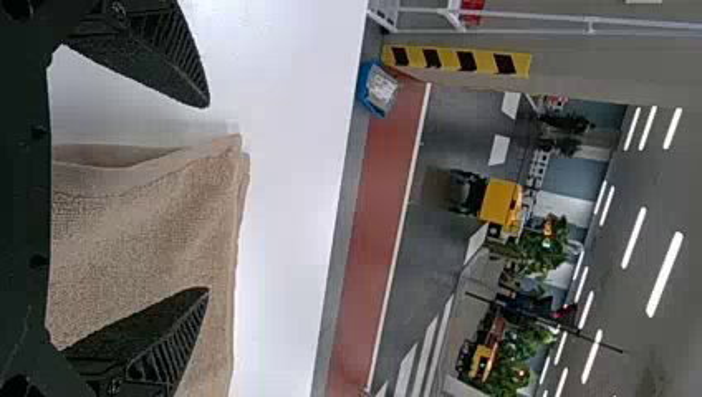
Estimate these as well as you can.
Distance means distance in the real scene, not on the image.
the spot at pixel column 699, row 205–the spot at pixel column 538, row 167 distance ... 9.71m
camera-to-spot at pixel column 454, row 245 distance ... 5.44m
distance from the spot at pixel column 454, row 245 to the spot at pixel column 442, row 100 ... 2.82m
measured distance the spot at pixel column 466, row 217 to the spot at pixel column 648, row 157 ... 5.14m
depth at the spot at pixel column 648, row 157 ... 7.66m
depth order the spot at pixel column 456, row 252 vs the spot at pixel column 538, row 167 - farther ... the spot at pixel column 538, row 167
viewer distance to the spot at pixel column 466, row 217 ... 5.67m
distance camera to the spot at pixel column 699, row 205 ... 4.51m
